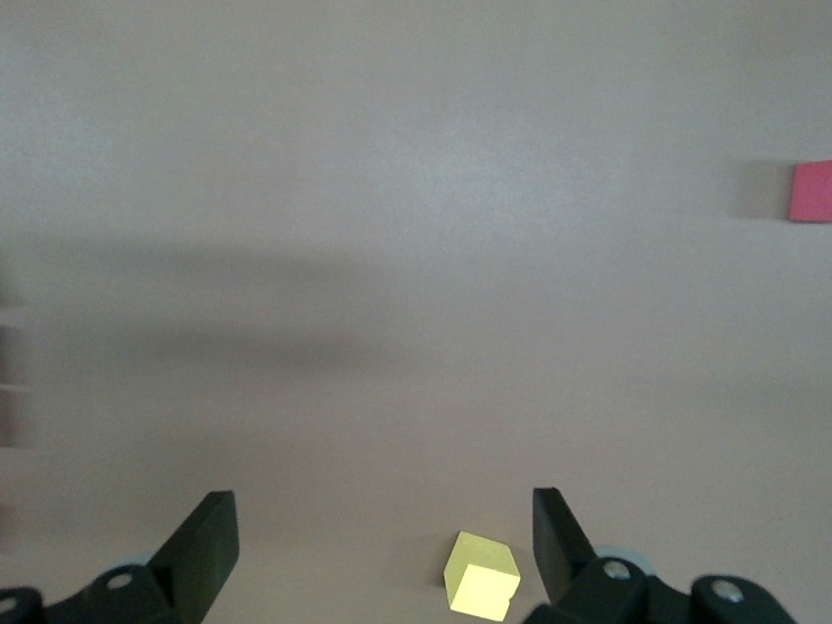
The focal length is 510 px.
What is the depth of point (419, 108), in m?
0.50
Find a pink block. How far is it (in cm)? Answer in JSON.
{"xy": [813, 176], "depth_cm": 50.9}
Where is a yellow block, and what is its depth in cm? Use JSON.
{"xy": [481, 571], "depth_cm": 53.6}
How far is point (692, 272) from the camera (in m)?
0.54
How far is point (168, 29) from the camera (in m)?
0.47
